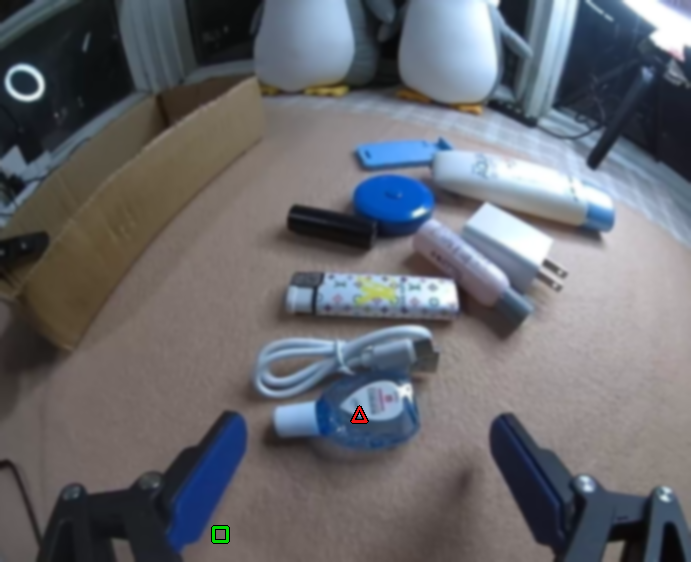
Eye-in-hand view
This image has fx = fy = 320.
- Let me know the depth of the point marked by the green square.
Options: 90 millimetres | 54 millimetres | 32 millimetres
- 90 millimetres
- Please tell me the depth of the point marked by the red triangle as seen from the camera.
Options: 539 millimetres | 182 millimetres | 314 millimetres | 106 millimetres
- 106 millimetres
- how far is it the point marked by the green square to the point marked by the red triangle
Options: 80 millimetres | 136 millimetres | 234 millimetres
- 80 millimetres
